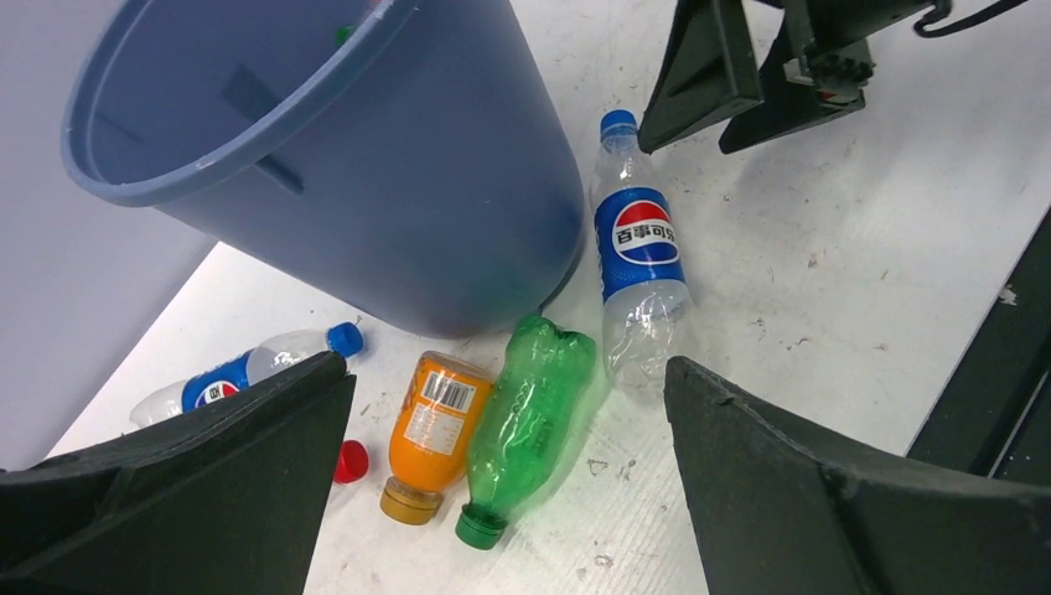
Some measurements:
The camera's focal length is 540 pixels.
### Reading this image like a line of English text, which would you reach first, the orange juice bottle at pixel (x=450, y=387) or the Pepsi bottle at pixel (x=647, y=329)?
the orange juice bottle

### If a zoomed-in crop is centered on the orange juice bottle at pixel (x=450, y=387) and I want it on the Pepsi bottle at pixel (x=647, y=329) instead, which way do I slide the crop, left or right?
right

